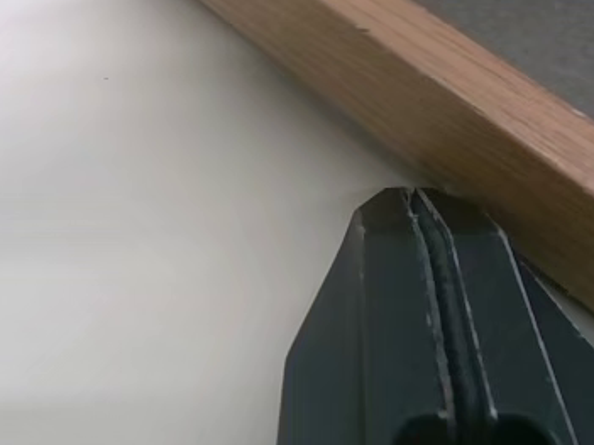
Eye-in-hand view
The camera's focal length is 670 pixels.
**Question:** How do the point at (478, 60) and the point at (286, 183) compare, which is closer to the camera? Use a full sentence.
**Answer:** Of the point at (478, 60) and the point at (286, 183), the shallower in depth is the point at (478, 60).

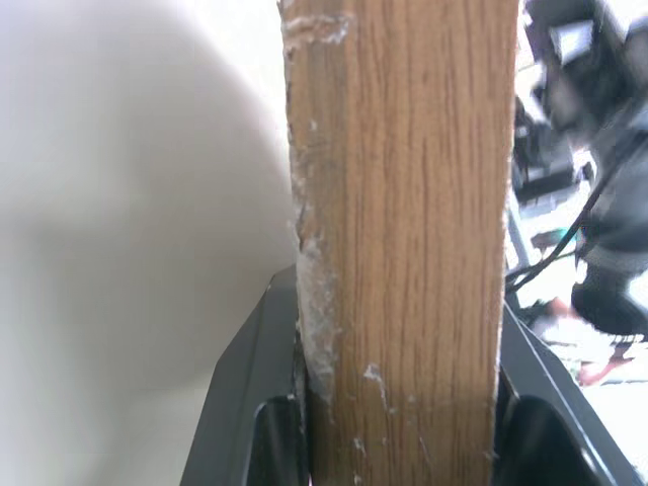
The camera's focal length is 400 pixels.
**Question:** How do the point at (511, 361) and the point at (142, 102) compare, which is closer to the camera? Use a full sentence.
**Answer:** Of the point at (511, 361) and the point at (142, 102), the shallower in depth is the point at (511, 361).

